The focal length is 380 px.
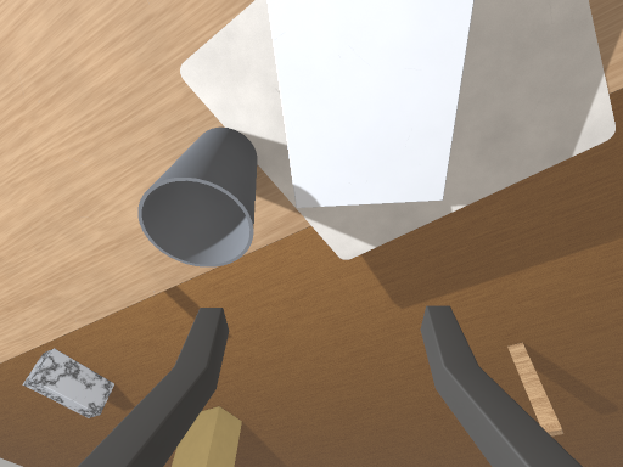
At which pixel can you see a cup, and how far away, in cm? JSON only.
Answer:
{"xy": [202, 209], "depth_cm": 37.0}

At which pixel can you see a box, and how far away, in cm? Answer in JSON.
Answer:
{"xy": [369, 96], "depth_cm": 26.5}

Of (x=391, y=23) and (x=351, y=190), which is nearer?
(x=391, y=23)

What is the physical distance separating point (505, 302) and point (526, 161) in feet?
5.825

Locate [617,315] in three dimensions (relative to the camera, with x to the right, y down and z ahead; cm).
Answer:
(157.3, 42.2, 196.2)

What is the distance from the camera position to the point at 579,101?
34.2cm

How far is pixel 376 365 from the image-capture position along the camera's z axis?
7.667 feet

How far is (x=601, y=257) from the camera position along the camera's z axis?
5.621 ft

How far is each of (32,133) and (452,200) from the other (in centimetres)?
43.8

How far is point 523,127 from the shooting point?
0.359 metres

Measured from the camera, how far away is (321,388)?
2537 millimetres

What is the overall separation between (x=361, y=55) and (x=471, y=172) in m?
0.202

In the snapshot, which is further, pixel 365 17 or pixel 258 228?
pixel 258 228

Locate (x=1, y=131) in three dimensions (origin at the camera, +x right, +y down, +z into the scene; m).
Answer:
(-0.310, -0.102, 0.383)

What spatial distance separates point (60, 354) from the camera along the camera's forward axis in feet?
7.725

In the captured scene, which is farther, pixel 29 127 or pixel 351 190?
pixel 29 127

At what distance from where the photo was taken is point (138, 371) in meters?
2.482

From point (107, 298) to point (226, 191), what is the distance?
369mm

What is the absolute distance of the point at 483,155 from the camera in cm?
37.9
